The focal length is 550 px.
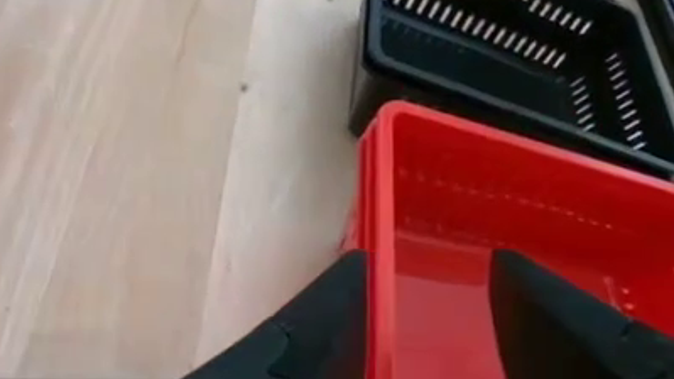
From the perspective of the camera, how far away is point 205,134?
21.8cm

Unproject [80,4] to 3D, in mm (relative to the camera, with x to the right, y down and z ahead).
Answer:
(-105, -76, 229)

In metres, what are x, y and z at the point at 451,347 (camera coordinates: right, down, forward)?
(0.043, 0.058, 0.201)

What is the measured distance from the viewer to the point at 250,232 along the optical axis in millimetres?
204

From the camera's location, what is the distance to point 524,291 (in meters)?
0.08

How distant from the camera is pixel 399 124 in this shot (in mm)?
169

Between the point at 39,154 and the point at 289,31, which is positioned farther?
the point at 289,31

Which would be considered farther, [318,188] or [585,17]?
[585,17]

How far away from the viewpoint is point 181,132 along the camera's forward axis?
21.5 cm

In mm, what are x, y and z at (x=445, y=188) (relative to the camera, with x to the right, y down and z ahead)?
(39, 0, 196)

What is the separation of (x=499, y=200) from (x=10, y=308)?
0.533 ft

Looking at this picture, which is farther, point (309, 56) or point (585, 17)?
point (585, 17)

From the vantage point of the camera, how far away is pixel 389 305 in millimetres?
129

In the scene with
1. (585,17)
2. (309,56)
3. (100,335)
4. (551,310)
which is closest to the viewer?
(551,310)

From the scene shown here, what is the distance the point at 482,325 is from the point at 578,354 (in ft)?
0.48

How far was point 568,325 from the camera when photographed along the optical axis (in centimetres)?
7.1

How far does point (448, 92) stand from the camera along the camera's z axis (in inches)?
7.86

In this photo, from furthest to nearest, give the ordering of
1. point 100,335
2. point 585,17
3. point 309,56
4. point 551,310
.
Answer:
point 585,17, point 309,56, point 100,335, point 551,310

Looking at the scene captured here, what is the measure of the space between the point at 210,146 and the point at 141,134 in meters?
0.03

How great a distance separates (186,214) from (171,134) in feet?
0.11

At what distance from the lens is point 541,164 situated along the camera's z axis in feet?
0.61

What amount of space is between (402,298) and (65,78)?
0.491ft

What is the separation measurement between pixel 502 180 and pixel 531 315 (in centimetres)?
11.7
